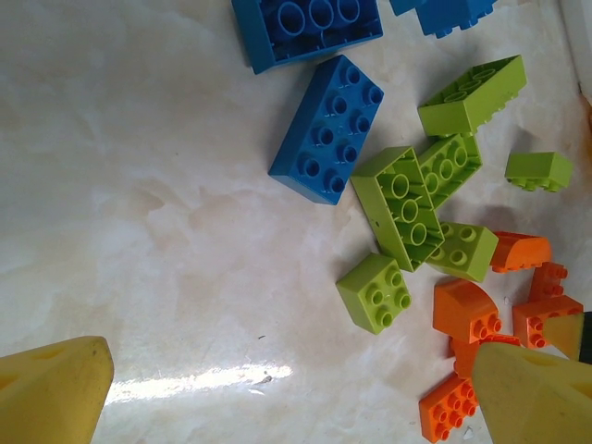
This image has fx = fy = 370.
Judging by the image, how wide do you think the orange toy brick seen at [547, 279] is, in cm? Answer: approx. 2.7 cm
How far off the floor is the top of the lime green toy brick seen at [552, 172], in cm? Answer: approx. 3.2 cm
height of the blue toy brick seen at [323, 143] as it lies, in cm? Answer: approx. 2.4 cm
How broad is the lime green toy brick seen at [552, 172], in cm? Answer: approx. 2.4 cm
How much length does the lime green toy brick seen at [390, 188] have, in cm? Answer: approx. 6.7 cm
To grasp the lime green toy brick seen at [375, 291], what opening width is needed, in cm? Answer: approx. 3.8 cm
